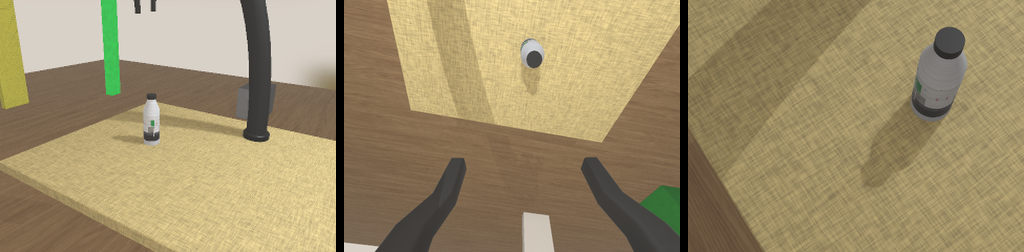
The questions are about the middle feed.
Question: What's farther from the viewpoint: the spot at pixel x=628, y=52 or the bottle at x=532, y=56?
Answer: The spot at pixel x=628, y=52

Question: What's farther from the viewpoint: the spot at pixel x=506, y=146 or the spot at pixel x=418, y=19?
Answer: The spot at pixel x=506, y=146

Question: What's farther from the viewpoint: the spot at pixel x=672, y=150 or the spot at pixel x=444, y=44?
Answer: The spot at pixel x=672, y=150

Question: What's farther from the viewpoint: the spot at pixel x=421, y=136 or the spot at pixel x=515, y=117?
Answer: The spot at pixel x=421, y=136

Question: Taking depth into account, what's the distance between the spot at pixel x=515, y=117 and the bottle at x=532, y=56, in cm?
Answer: 28.5 cm

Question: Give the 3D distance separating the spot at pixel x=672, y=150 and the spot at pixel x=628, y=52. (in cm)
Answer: 176.8 cm

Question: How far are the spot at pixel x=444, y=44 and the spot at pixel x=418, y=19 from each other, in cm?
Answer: 8.0 cm

